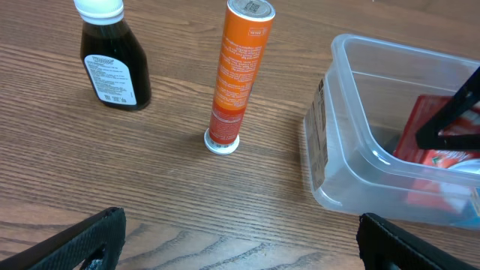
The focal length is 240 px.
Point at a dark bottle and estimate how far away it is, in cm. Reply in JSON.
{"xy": [112, 53], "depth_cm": 18.7}
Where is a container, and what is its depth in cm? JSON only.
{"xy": [382, 72], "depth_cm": 22.9}
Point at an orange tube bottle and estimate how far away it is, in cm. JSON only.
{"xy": [250, 13], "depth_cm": 12.9}
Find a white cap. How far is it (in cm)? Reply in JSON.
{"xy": [100, 11], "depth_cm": 16.3}
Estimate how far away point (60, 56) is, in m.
0.27
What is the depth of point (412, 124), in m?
0.20
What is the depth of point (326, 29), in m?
0.41
